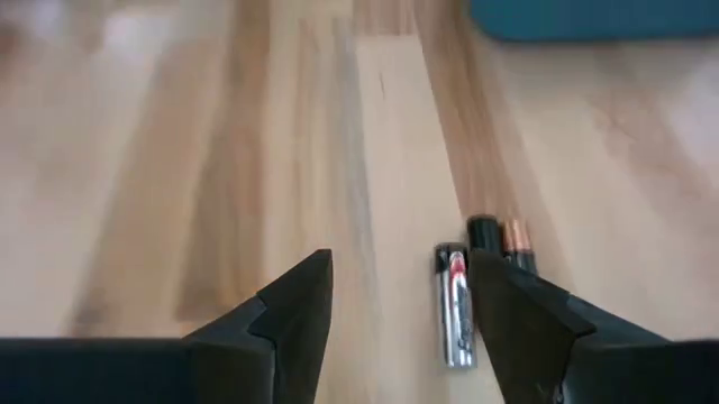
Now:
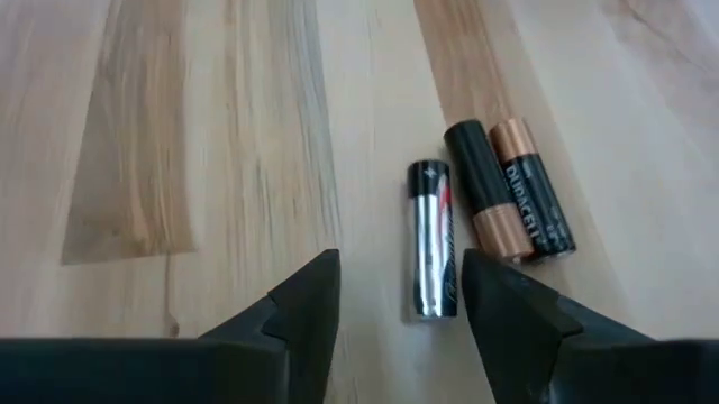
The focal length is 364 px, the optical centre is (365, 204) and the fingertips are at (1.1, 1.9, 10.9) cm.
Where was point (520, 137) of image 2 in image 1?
[519, 234]
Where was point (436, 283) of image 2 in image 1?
[459, 339]
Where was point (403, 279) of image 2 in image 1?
[433, 339]
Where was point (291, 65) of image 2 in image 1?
[343, 174]
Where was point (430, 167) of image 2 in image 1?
[452, 249]
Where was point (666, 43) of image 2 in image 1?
[649, 155]
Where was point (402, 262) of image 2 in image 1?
[432, 324]
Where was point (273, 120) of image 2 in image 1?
[329, 215]
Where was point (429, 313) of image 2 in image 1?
[454, 363]
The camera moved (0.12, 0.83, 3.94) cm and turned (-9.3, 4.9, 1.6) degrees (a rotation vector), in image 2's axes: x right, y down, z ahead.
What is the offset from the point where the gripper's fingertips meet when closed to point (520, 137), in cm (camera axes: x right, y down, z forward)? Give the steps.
In image 1: (519, 234)
Lens distortion: small
With the camera's turn undone = (519, 234) rotated by (9.3, -4.9, -1.6) degrees = (483, 171)
Disparity in x = 483 − 520 = -37 px
Pixels from centre = 483 − 365 = 118 px
Depth = (focal length × move right − pixels from centre × move ahead) / disparity = (364 × 0.12 − 118 × 3.94) / (-37) = (43.68 − 464.92) / (-37) = -421.24 / (-37) = 11.4 cm
Right of the camera = (x − centre x) × depth / focal length = (520 − 365) × 11.4 / 364 = 4.9 cm
Down from the camera = (y − centre y) × depth / focal length = (137 − 204) × 11.4 / 364 = -2.1 cm
Offset = (right, down, depth) − fingertips = (4.9, -2.1, 11.4) − (1.1, 1.9, 10.9) = (3.8, -4.0, 0.5) cm
Between the fingers? no
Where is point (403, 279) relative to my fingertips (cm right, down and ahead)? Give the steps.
In image 1: (433, 339)
Lens distortion: small
With the camera's turn undone = (433, 339) rotated by (9.3, -4.9, -1.6) degrees = (402, 272)
Disparity in y = 272 − 279 = -7 px, too small to triangulate
Depth ≈ 11.3 cm
Right of the camera = (x − centre x) × depth / focal length = (403 − 365) × 11.3 / 364 = 1.2 cm
Down from the camera = (y − centre y) × depth / focal length = (279 − 204) × 11.3 / 364 = 2.3 cm
Offset = (right, down, depth) − fingertips = (1.2, 2.3, 11.3) − (1.1, 1.9, 10.9) = (0.1, 0.4, 0.4) cm
Between the fingers? yes
